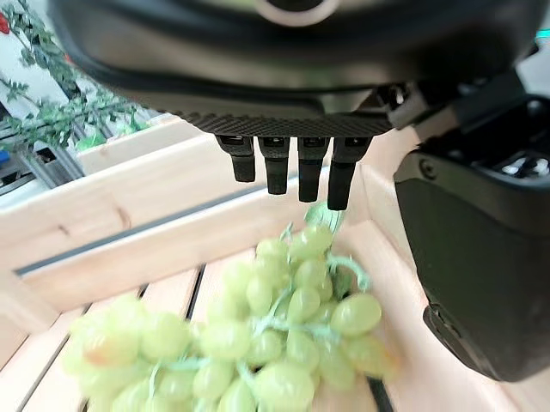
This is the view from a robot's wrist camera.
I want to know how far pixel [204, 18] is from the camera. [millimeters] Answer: Estimated at 40 millimeters.
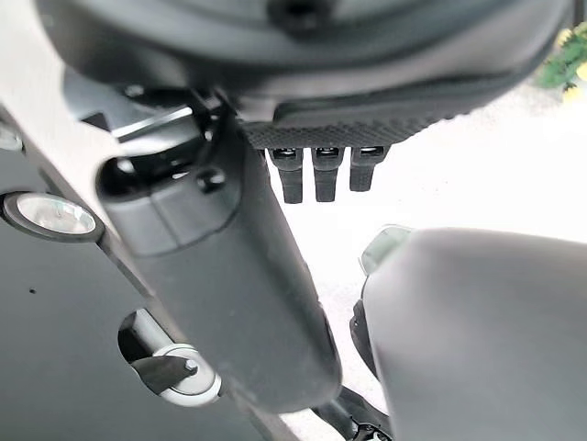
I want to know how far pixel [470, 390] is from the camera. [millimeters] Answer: Estimated at 77 millimeters.
